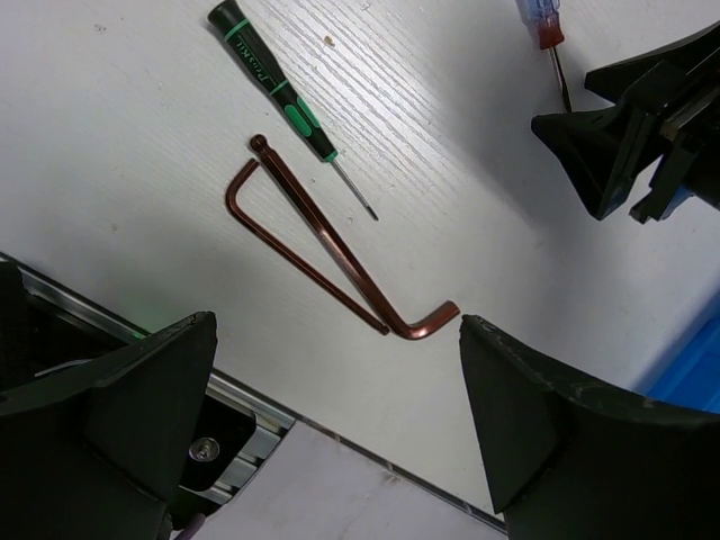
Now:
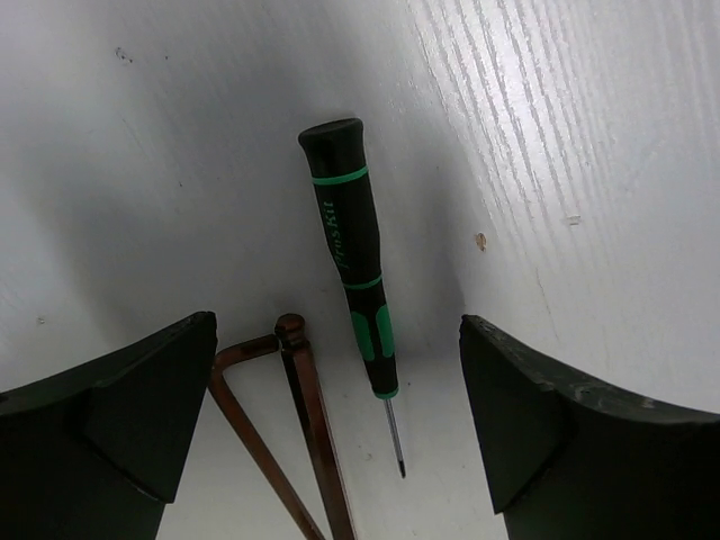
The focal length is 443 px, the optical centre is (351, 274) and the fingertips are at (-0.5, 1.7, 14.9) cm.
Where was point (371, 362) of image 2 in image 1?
[311, 137]
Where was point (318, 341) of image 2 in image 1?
[280, 148]
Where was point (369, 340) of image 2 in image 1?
[302, 119]
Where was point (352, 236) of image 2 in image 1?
[260, 56]
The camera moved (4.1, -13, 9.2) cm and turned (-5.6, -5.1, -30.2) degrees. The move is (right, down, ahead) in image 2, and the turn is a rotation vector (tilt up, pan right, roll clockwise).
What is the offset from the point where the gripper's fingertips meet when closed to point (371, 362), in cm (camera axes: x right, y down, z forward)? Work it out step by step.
Match in image 1: (311, 137)
Lens distortion: small
Without the rotation = (311, 137) rotated by (5.6, 5.1, 30.2) degrees = (437, 98)
Disparity in y = 98 - 362 = -264 px
Pixels from centre = 98 - 274 = -176 px
Depth = (focal length · move down - pixels from centre · move ahead) / disparity = (443 · (-13) - (-176) · 9.2) / (-264) = (-5759 - (-1619.2)) / (-264) = -4139.8 / (-264) = 15.7 cm
Right of the camera = (x - centre x) · depth / focal length = (371 - 351) · 15.7 / 443 = 0.7 cm
Down from the camera = (y - centre y) · depth / focal length = (362 - 274) · 15.7 / 443 = 3.1 cm
From the fingertips = (right, down, depth) - fingertips = (0.7, 3.1, 15.7) - (-0.5, 1.7, 14.9) = (1.2, 1.4, 0.8) cm
Between the fingers? maybe
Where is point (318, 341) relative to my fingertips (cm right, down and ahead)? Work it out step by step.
Match in image 1: (280, 148)
Lens distortion: small
Without the rotation = (280, 148) rotated by (5.6, 5.1, 30.2) degrees = (403, 93)
Disparity in y = 93 - 341 = -248 px
Pixels from centre = 93 - 274 = -181 px
Depth = (focal length · move down - pixels from centre · move ahead) / disparity = (443 · (-13) - (-181) · 9.2) / (-248) = (-5759 - (-1665.2)) / (-248) = -4093.8 / (-248) = 16.5 cm
Right of the camera = (x - centre x) · depth / focal length = (318 - 351) · 16.5 / 443 = -1.2 cm
Down from the camera = (y - centre y) · depth / focal length = (341 - 274) · 16.5 / 443 = 2.5 cm
From the fingertips = (right, down, depth) - fingertips = (-1.2, 2.5, 16.5) - (-0.5, 1.7, 14.9) = (-0.7, 0.8, 1.6) cm
Between the fingers? maybe
